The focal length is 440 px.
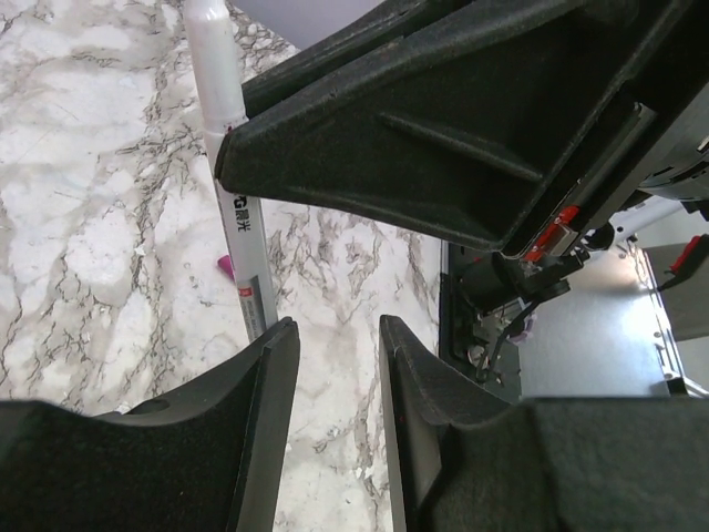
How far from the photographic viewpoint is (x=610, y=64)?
99 mm

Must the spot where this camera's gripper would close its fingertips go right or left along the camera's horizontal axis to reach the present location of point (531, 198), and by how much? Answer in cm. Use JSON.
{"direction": "right", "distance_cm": 5.3}

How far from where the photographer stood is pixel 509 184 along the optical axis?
4.69 inches

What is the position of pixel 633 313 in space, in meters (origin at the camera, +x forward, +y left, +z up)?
(0.789, -0.503, -0.075)

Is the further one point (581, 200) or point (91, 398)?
point (91, 398)

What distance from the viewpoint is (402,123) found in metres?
0.10

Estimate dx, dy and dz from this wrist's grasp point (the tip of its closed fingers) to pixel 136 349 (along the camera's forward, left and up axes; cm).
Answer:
(16.0, 15.2, -3.7)

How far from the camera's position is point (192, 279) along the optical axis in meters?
0.36

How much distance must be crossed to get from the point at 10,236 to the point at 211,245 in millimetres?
138

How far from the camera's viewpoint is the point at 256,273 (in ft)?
0.37

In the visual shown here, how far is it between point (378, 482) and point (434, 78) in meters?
0.35

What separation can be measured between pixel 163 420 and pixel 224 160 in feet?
0.17

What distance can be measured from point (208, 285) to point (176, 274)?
1.05 inches

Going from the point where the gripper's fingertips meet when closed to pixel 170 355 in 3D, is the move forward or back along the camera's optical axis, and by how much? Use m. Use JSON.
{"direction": "forward", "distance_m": 0.171}

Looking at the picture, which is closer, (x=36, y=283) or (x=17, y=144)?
(x=36, y=283)

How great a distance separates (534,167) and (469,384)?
61 millimetres

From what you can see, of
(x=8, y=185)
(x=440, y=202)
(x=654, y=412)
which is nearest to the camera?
(x=654, y=412)

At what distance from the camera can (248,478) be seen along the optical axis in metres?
0.08

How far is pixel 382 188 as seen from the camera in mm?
110

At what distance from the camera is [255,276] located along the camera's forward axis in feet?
0.37

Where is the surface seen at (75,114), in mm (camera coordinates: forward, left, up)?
(362, 238, 132)

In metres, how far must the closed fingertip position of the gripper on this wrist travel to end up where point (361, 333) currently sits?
0.28

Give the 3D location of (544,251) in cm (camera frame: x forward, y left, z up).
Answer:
(12.5, -5.4, 0.6)

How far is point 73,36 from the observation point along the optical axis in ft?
1.29

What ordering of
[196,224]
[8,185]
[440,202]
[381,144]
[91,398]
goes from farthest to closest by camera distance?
[196,224] > [8,185] > [91,398] > [440,202] > [381,144]

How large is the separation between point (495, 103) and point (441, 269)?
0.44 meters

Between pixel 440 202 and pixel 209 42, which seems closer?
pixel 209 42
